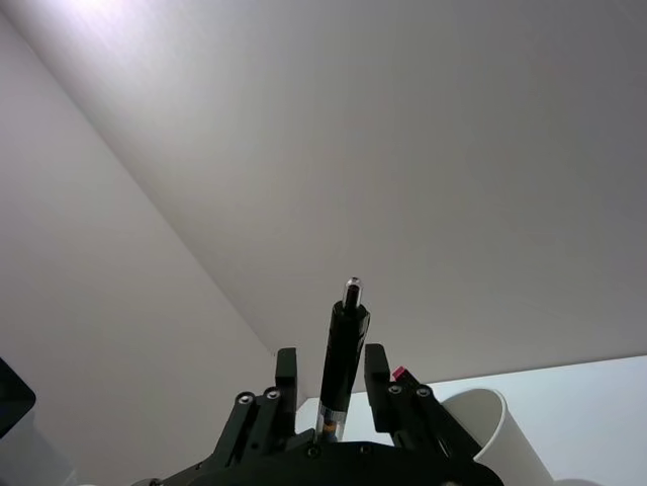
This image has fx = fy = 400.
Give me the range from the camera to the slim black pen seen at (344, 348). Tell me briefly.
I'd say 14.5 centimeters.
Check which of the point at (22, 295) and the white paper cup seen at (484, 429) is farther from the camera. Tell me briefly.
Looks like the point at (22, 295).
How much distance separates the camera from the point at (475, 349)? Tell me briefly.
Estimated at 52.7 centimeters.
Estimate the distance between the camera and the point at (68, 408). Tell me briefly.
The point at (68, 408) sits about 69.3 centimeters away.
